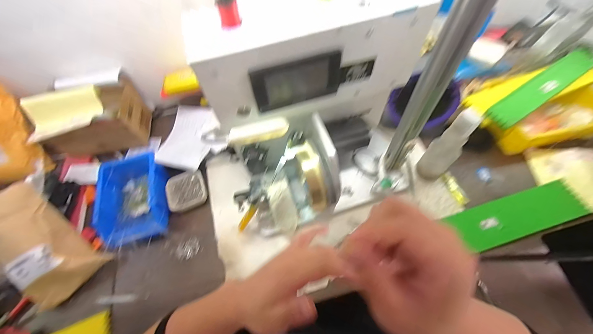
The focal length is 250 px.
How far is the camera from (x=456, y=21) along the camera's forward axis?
28.0 centimetres

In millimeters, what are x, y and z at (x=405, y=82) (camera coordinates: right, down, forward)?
(203, -156, 467)

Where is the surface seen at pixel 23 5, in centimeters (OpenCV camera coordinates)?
(-69.7, -41.3, 64.0)

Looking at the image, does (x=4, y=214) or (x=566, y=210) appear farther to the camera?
(x=566, y=210)

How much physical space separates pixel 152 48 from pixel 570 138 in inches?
39.57

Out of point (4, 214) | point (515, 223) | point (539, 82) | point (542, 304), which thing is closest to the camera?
point (4, 214)

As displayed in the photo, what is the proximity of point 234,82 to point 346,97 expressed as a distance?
7.99 inches

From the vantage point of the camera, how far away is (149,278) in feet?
1.66

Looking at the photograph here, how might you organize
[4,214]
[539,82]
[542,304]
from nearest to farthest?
[4,214] → [539,82] → [542,304]

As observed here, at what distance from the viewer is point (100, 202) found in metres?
0.52

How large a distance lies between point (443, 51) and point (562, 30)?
73.9cm

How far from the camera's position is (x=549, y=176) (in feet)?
1.82

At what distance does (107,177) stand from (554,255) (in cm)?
117.5

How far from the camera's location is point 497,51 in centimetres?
70.7

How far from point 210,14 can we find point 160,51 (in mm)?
395

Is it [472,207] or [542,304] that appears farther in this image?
[542,304]

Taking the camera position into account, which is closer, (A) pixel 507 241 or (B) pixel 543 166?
(A) pixel 507 241

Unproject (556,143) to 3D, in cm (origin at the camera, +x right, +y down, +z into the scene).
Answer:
(59.6, -5.4, 57.4)

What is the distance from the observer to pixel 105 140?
602 mm

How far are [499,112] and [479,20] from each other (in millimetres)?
342

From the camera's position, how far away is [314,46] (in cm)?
34.0

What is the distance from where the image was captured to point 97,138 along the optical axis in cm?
58.4

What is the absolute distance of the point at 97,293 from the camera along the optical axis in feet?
1.64
